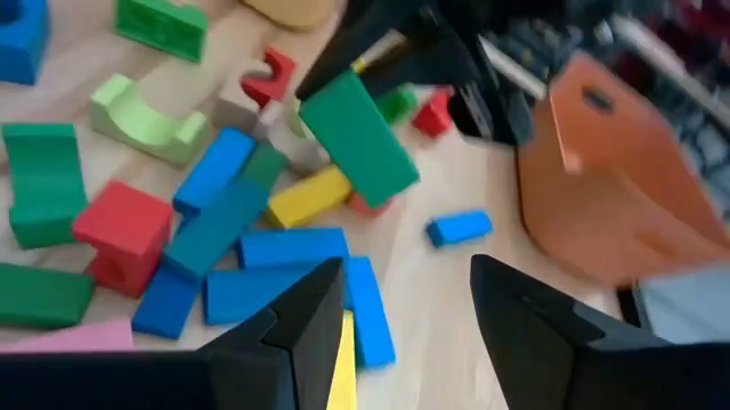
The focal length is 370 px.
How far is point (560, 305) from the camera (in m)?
0.07
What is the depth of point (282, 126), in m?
0.30
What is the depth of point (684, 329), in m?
2.12
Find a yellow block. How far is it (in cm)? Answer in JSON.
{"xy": [321, 191], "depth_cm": 28.5}
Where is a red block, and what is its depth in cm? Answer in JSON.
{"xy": [122, 222], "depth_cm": 16.3}
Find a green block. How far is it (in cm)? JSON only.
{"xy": [343, 119], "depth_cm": 16.6}
